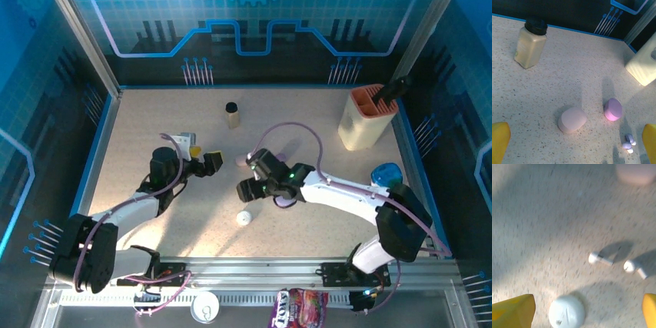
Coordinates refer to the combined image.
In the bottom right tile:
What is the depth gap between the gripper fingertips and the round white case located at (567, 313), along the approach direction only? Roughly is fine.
In the pointing direction, the distance still to close between the jaws and the round white case located at (567, 313) is 53 millimetres.

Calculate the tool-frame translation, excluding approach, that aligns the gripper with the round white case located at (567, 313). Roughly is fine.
Aiming the tool tip at the round white case located at (567, 313) without moving forward requires 26 millimetres to the left and 77 millimetres down.

